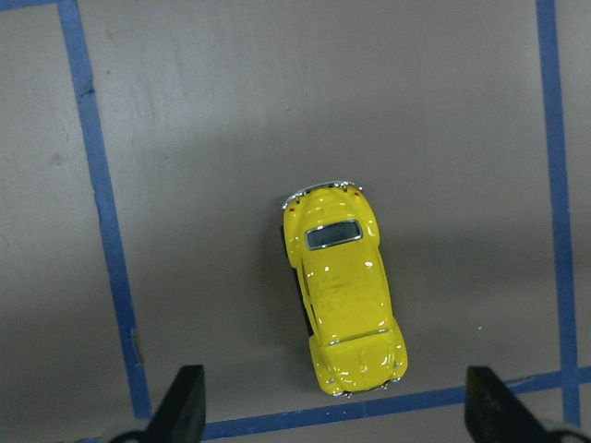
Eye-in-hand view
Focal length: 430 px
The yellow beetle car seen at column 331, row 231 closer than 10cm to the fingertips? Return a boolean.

true

